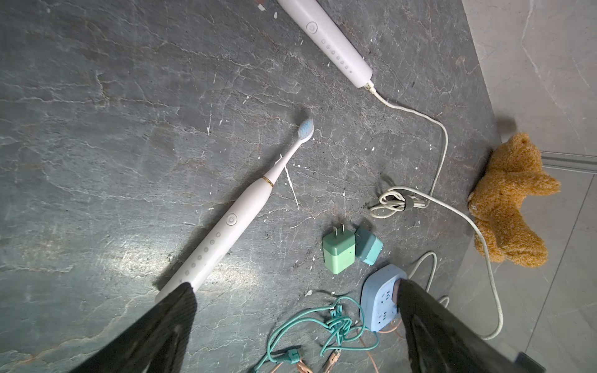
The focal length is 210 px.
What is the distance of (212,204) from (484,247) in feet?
2.253

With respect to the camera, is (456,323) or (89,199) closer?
(456,323)

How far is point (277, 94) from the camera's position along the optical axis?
211 millimetres

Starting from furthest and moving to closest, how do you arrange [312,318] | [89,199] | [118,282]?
[312,318]
[118,282]
[89,199]

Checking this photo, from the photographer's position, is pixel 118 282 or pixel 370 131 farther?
pixel 370 131

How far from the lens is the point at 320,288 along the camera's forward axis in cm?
31.1

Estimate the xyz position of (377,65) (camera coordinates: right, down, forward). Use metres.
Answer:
(0.105, -0.141, 0.277)

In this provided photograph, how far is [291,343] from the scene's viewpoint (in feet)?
0.989

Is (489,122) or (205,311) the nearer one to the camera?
(205,311)

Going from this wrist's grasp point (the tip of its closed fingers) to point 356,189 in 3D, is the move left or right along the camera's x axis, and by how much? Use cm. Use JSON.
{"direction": "right", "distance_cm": 8.6}

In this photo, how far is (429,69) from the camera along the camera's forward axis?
34.4 cm

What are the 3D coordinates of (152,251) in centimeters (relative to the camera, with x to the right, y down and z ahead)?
(-12.5, 6.0, 18.0)

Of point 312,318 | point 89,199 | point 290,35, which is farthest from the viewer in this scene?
point 312,318

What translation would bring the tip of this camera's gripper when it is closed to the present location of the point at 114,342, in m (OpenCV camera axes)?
(-0.047, -0.011, -0.042)

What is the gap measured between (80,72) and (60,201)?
0.272ft

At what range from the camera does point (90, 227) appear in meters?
0.155

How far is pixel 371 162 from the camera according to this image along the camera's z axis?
314 mm

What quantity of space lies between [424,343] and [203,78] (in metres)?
0.207

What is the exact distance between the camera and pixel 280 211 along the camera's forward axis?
0.799ft

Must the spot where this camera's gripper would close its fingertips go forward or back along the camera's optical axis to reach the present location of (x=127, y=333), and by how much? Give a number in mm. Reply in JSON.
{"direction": "back", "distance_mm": 38}

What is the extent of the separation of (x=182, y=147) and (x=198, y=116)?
0.028 m

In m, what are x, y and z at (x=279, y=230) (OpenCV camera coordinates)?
(-0.021, 0.058, 0.248)

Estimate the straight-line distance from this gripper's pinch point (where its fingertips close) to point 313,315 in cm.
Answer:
26.4

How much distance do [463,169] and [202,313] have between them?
607 mm

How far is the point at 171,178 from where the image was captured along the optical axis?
0.577 ft

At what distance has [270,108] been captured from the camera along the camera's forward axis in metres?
0.210

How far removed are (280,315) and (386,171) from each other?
254 mm
